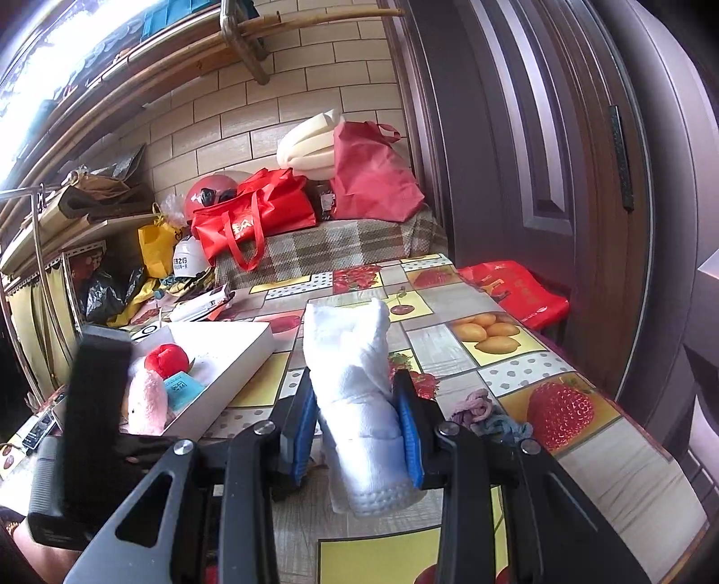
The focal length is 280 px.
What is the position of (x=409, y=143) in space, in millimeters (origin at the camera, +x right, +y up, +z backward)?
(204, 623, -934)

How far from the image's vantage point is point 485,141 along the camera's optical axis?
0.69 metres

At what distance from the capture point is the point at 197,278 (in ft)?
2.94

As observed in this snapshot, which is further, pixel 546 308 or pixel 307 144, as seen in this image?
pixel 307 144

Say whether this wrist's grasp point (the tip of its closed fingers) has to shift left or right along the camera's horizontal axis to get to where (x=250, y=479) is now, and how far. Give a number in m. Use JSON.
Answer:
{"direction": "left", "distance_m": 0.028}

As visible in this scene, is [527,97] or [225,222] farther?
[225,222]

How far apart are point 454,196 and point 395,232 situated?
21.9 cm

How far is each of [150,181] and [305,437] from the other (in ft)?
4.92

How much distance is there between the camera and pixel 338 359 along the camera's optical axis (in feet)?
0.31

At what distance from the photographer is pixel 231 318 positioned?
21.59 inches

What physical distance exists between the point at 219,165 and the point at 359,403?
50.49 inches

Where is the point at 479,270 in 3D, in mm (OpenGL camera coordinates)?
(371, 101, -777)

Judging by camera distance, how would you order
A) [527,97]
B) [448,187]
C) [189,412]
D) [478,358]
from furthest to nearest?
[448,187] > [527,97] > [478,358] > [189,412]

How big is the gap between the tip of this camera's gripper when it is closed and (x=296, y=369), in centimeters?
22.8

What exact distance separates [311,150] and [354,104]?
413mm

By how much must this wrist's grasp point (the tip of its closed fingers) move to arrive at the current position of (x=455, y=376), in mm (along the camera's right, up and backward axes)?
(102, -39, -138)

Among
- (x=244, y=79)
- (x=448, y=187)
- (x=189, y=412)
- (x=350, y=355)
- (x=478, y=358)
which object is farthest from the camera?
(x=244, y=79)

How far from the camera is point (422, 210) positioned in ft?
2.46

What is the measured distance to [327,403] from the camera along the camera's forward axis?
0.09 m

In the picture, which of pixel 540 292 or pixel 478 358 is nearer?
pixel 478 358

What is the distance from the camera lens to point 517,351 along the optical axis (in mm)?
277

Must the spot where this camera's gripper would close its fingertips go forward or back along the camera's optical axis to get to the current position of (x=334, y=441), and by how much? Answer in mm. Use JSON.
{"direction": "back", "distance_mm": 43}

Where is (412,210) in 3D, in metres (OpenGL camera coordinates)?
(0.155, 0.259, -0.729)

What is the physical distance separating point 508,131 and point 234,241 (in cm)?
88.4

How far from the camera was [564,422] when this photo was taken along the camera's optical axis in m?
0.17

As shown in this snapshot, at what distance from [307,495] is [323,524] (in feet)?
0.10

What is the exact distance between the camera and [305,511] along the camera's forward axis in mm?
152
